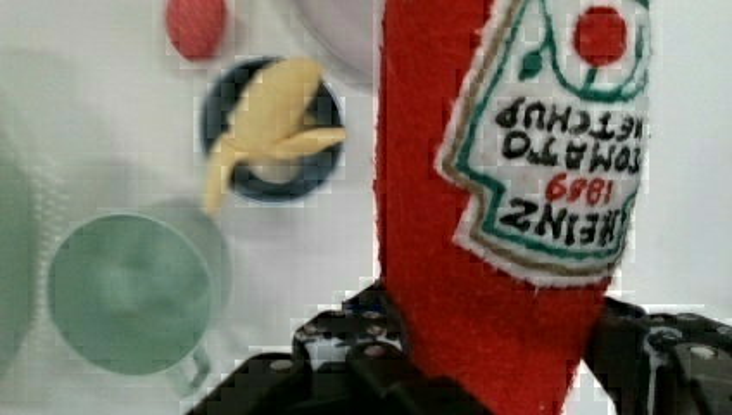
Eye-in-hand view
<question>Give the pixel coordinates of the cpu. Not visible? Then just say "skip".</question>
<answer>skip</answer>
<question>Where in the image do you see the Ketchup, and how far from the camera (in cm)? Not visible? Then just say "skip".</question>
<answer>[482, 260], 11.8cm</answer>
